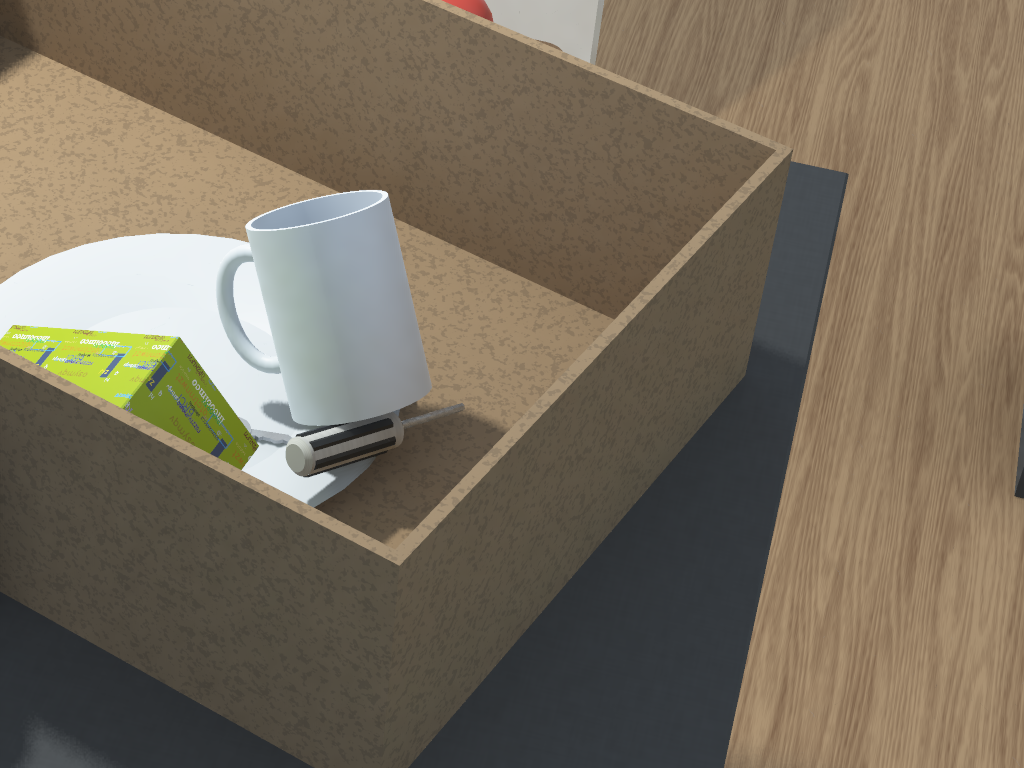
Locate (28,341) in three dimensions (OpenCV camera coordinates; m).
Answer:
(-0.252, -0.022, 1.265)

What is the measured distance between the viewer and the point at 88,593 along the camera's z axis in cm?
123.7

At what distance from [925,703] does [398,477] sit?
126.6 cm

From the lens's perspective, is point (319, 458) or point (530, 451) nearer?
point (530, 451)

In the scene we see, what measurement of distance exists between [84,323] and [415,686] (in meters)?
0.38

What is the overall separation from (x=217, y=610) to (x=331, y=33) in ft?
1.46

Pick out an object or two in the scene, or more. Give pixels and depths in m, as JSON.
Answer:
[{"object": "screwdriver", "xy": [352, 441], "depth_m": 1.325}]

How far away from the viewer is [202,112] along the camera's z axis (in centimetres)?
158.7

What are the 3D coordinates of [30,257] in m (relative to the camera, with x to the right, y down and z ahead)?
(-0.294, -0.077, 1.482)

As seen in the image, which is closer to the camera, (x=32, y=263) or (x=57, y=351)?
(x=57, y=351)

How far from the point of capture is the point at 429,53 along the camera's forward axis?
1452 millimetres

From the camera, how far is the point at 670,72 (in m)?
3.32

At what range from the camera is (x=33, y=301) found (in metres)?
1.43

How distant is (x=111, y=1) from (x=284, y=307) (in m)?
0.36

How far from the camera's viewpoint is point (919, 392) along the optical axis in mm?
2868

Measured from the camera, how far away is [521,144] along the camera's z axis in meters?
1.45

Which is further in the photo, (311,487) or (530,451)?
(311,487)

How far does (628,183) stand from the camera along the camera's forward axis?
142.4 cm
